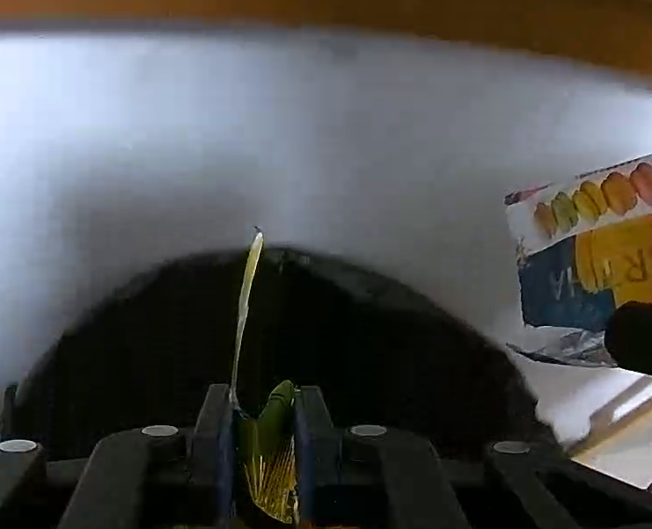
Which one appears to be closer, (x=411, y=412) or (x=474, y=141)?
(x=474, y=141)

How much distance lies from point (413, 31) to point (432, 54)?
42 mm

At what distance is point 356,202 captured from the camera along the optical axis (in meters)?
0.347

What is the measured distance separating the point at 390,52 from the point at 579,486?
0.725ft

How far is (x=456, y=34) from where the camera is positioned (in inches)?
9.42

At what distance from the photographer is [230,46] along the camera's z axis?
0.253 meters

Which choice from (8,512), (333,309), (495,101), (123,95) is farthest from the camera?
(333,309)

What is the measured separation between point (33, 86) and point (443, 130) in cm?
19.1

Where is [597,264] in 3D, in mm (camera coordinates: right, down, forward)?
(86, 1, 196)

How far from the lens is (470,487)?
0.091 metres

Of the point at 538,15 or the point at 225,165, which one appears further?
the point at 225,165

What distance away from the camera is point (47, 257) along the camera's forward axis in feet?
1.101

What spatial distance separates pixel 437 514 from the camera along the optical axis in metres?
0.077

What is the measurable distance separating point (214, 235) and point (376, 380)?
134 mm

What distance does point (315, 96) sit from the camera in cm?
28.3

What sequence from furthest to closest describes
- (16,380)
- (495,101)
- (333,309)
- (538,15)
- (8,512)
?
(16,380), (333,309), (495,101), (538,15), (8,512)

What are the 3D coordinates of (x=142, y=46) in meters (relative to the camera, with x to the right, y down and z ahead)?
(-0.072, -0.087, 0.243)

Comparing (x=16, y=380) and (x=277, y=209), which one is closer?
(x=277, y=209)

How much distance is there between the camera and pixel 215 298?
1.194 feet

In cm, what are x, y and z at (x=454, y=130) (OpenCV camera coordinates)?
(6.4, -6.5, 31.5)

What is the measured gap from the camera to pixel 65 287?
0.361 metres

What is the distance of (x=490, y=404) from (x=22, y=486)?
0.329 metres

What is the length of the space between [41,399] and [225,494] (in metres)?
0.245
